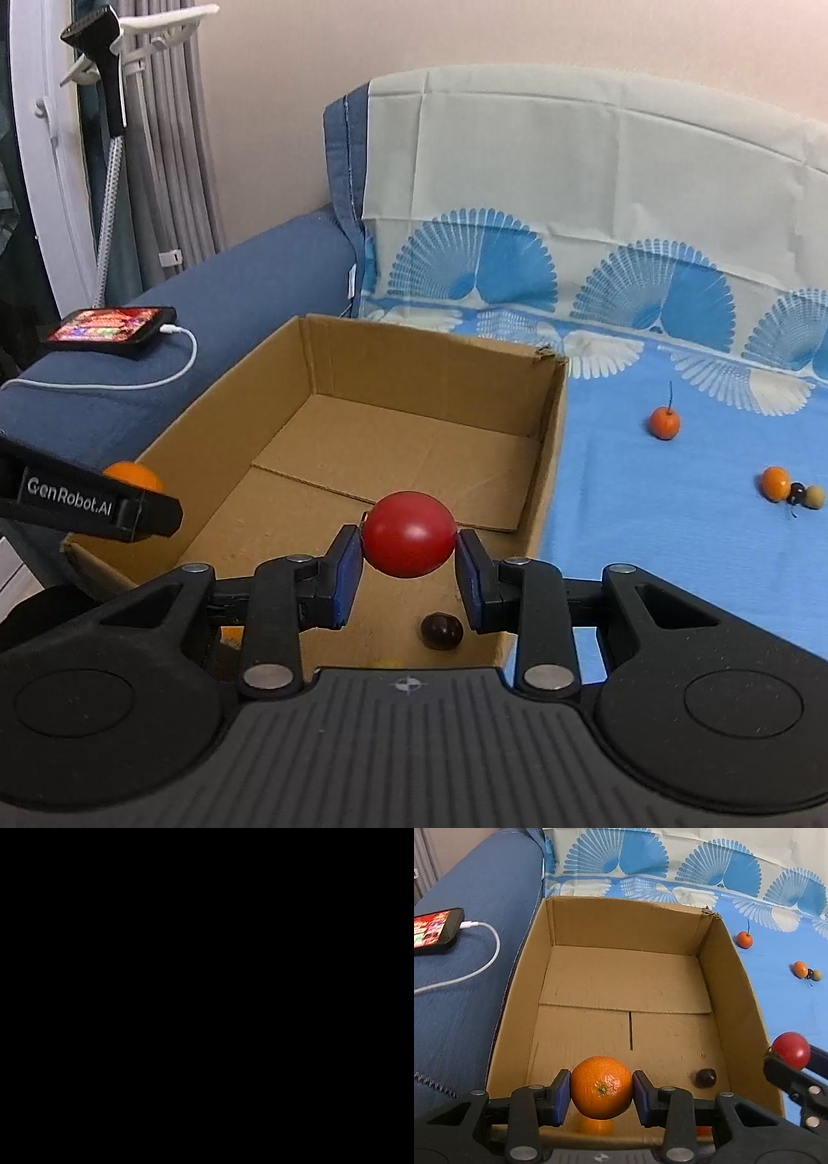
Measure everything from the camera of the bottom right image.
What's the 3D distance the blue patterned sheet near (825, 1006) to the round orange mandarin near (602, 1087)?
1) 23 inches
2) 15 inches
1
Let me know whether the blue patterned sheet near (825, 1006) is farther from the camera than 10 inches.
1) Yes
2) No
1
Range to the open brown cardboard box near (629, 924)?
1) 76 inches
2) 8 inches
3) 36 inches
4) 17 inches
4
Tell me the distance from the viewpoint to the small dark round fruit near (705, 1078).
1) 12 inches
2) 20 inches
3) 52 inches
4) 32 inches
1
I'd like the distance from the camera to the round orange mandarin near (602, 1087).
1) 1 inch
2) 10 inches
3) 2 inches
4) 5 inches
4
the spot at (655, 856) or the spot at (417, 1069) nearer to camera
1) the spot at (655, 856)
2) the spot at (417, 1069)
2
